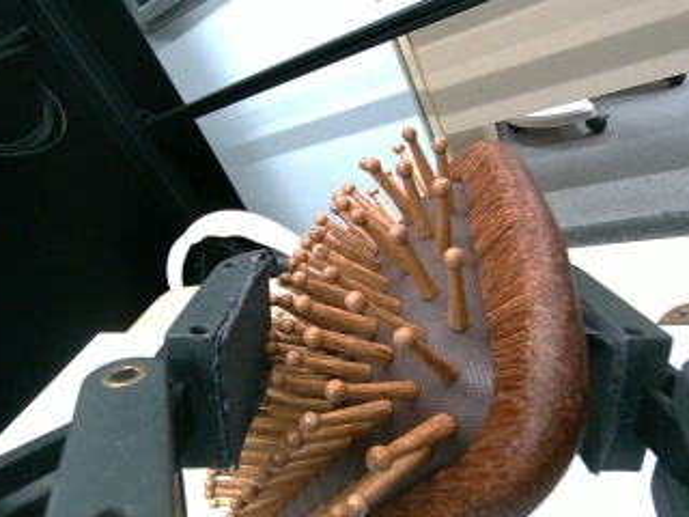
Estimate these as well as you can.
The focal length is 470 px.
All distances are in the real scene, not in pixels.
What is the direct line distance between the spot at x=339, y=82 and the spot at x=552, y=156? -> Approximately 81 centimeters.
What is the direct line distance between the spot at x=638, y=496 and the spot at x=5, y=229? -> Approximately 143 centimeters.
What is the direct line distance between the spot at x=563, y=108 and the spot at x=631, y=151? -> Approximately 30 centimeters.
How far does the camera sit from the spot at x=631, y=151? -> Approximately 143 centimeters.
